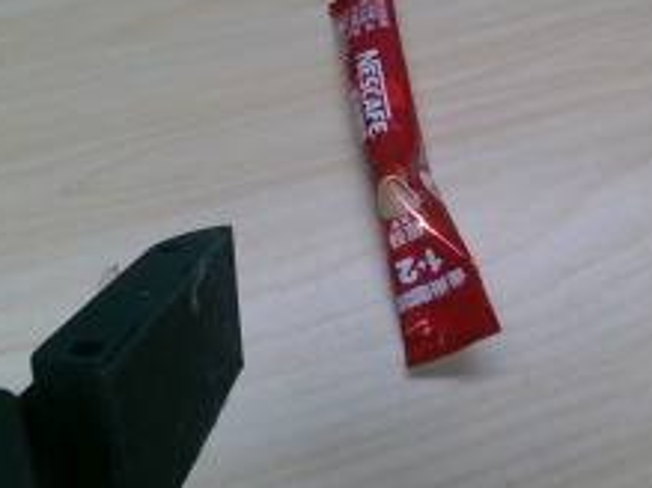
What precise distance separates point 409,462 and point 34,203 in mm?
140

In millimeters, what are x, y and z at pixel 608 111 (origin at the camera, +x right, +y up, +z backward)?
(102, 48, -220)

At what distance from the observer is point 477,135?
21.8cm

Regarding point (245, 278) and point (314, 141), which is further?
point (314, 141)

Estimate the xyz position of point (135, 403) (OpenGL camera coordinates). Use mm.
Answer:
(-20, -17, -75)

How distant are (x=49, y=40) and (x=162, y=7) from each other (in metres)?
0.043

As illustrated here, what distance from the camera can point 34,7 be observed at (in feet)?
0.877

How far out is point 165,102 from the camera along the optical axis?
0.771 feet

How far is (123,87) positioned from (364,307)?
12.3 cm

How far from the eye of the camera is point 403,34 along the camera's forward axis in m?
0.247

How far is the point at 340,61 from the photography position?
0.241 meters

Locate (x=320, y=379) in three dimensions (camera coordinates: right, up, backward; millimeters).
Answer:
(-1, -36, -176)

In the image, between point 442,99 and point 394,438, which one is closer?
point 394,438

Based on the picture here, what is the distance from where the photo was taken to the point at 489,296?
0.185 metres

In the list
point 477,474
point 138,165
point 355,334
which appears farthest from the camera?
point 138,165

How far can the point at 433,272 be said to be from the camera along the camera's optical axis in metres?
0.179

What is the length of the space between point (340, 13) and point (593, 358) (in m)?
0.159

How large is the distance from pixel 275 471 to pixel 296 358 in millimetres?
30

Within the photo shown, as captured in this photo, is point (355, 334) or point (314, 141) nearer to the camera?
point (355, 334)

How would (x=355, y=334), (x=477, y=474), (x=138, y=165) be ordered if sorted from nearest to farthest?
(x=477, y=474) → (x=355, y=334) → (x=138, y=165)

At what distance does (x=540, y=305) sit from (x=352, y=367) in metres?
0.057

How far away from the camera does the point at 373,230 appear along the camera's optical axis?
0.200 m

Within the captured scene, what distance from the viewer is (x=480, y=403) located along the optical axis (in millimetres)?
168
